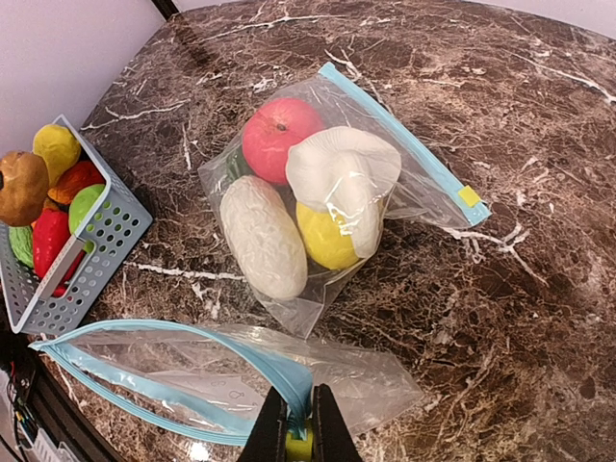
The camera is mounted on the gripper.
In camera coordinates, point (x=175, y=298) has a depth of 30.4 cm.
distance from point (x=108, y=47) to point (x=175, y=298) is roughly 60.5 cm
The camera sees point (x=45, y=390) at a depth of 31.1 cm.
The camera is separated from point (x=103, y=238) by 29.8 cm.
